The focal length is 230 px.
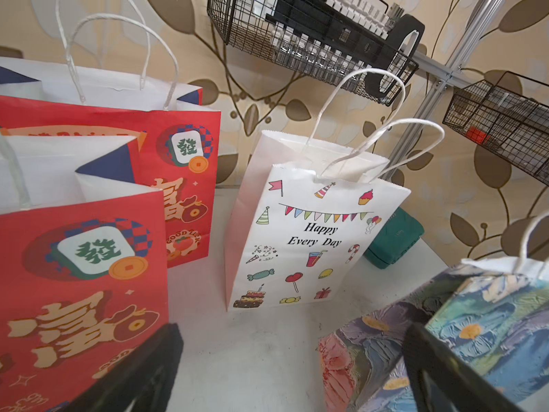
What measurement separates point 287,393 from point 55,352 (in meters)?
0.273

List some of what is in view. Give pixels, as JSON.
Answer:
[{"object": "paper bag", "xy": [499, 339]}]

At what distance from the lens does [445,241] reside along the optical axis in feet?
2.389

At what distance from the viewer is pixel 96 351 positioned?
0.780ft

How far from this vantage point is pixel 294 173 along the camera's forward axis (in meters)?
0.250

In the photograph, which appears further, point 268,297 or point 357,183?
point 268,297

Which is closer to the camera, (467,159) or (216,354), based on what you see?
(216,354)

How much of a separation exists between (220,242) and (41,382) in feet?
0.978

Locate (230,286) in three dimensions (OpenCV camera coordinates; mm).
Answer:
(-68, 119, 371)

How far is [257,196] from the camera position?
0.278 m

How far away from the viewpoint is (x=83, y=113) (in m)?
0.228

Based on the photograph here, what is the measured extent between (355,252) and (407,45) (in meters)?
0.376

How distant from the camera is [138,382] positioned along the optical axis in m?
0.073

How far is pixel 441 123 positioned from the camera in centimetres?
71.6

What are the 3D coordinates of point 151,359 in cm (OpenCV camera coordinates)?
(-4.0, 4.7, 7.9)

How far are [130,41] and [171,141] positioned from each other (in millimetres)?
269

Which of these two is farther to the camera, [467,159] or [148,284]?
[467,159]

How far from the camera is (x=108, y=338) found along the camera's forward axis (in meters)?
0.236
